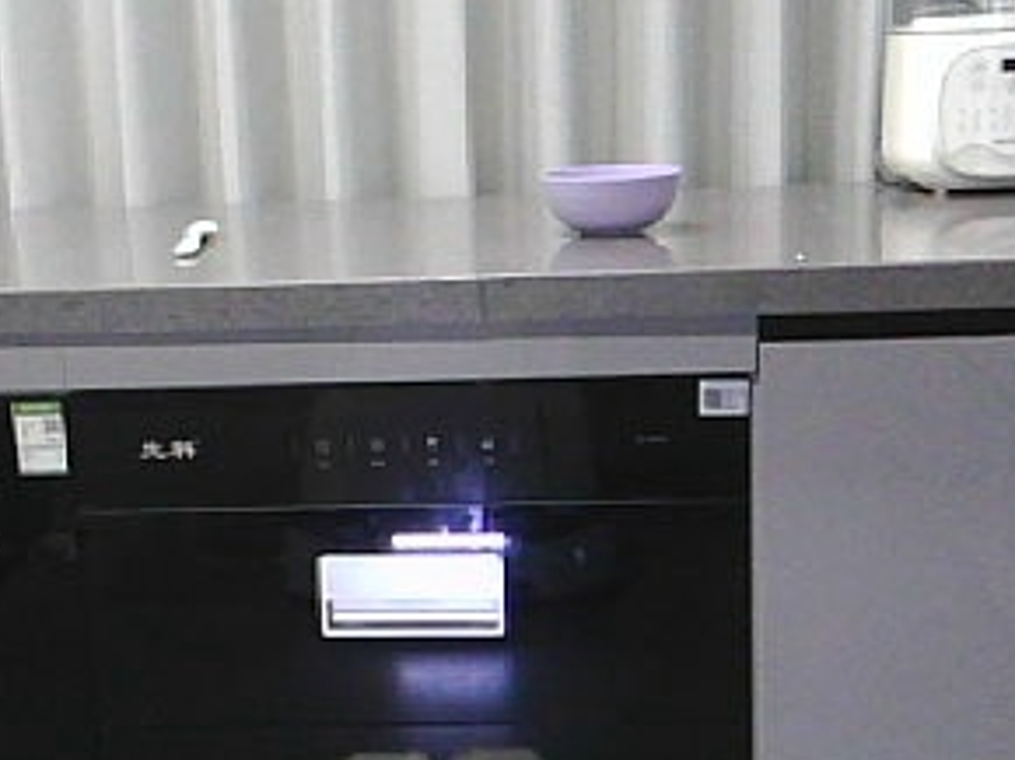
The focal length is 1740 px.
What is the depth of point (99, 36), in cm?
207.6
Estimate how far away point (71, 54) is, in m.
2.107
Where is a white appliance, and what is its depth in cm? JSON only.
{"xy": [988, 43], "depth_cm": 176.1}
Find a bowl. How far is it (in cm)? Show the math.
Location: (607, 201)
Edge pixels: (547, 199), (673, 199)
Apparent size = 673 - 547 = 126 px
True size: about 11.6 cm
Depth = focal length * true size / apparent size = 1740 * 11.6 / 126 = 160.2 cm
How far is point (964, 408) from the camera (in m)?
1.431
